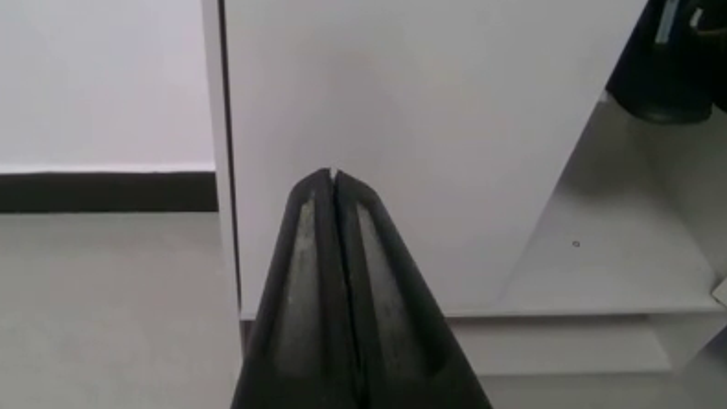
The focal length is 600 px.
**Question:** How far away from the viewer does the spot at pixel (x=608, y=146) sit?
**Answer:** 68.1 cm

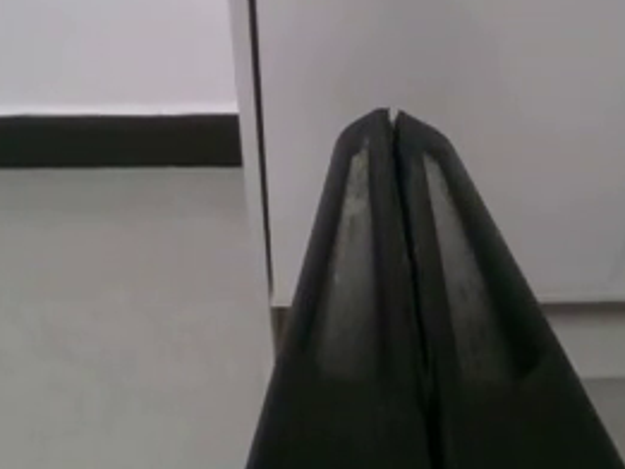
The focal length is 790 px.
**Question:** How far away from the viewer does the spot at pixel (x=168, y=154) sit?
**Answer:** 70.9 cm

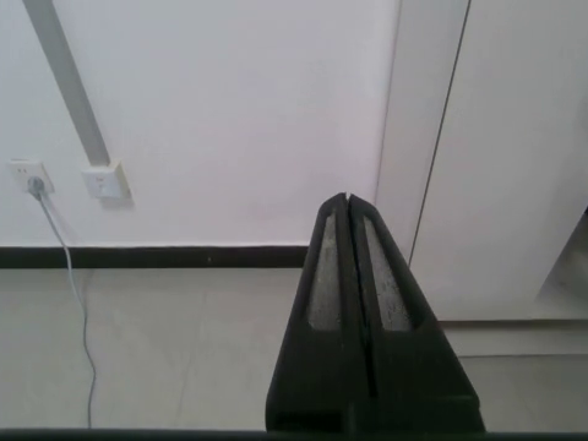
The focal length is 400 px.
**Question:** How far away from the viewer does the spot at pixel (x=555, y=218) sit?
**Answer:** 52.5 cm

